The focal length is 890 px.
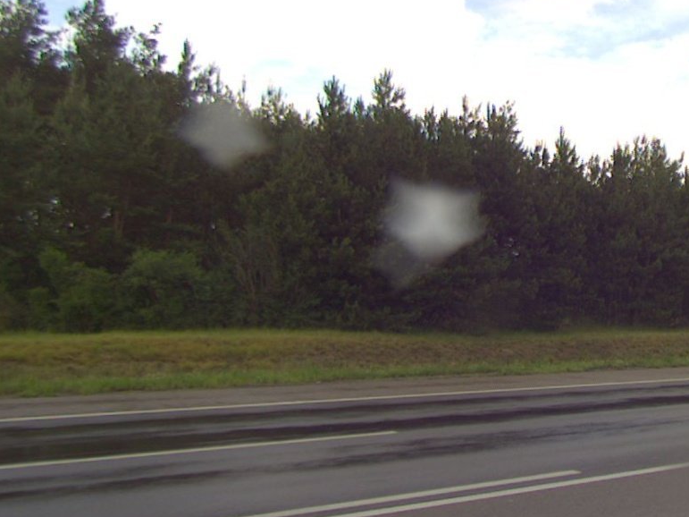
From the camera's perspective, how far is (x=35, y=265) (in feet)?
94.8

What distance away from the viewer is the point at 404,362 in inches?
968

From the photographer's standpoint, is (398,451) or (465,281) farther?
(465,281)

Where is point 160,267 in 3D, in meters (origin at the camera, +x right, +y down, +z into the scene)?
(-5.04, 0.30, 26.79)

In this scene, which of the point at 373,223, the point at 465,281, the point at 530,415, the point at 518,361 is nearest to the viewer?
the point at 530,415

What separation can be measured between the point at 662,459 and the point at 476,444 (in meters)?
2.05

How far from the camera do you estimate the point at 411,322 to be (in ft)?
97.1

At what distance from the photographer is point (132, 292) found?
27.5 metres

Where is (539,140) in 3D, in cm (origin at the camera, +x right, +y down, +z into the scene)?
(798, -469, 3603)

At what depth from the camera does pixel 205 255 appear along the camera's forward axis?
2857cm

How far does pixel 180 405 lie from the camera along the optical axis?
1419 cm

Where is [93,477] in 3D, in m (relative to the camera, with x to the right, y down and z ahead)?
(-2.15, 1.85, 8.29)

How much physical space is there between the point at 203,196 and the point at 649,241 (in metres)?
17.7

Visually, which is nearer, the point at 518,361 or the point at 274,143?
the point at 518,361

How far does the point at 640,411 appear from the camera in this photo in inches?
494

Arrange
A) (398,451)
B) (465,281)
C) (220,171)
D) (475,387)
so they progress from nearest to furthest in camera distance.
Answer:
1. (398,451)
2. (475,387)
3. (465,281)
4. (220,171)

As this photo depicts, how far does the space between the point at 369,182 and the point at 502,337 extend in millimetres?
6720

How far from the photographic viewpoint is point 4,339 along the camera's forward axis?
72.4ft

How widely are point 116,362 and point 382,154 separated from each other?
37.4 feet

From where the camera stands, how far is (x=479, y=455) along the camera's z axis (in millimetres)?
8962

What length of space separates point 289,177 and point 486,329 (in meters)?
7.88

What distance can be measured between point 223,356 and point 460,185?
10877 mm

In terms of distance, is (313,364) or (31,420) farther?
(313,364)
